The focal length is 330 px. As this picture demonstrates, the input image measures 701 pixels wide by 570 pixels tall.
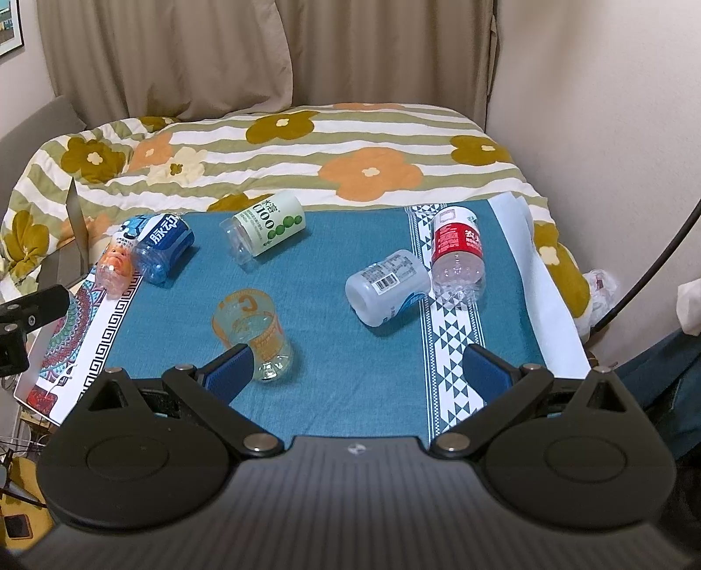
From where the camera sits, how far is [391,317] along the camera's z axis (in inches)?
13.30

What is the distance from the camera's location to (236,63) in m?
1.16

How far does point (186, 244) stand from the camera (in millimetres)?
427

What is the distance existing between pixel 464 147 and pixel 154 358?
3.445 feet

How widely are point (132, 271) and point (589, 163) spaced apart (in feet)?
3.59

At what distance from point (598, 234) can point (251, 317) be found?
90.2 centimetres

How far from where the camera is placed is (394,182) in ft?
2.87

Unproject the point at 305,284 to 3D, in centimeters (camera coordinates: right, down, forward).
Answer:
(-6.2, 1.5, 40.5)

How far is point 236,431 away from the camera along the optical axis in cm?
6.0

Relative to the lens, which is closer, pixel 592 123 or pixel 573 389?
pixel 573 389

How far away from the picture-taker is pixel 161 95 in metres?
1.27

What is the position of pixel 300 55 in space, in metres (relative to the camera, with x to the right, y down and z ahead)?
(-0.244, -0.971, 1.217)

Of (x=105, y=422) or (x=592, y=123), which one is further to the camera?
(x=592, y=123)

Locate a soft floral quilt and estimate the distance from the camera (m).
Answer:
(307, 154), 0.987 m

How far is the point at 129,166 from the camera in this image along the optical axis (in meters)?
1.08

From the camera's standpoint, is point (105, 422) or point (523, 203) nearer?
point (105, 422)

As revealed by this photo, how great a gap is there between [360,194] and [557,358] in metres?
0.67

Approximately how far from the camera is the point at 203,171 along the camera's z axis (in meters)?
0.99
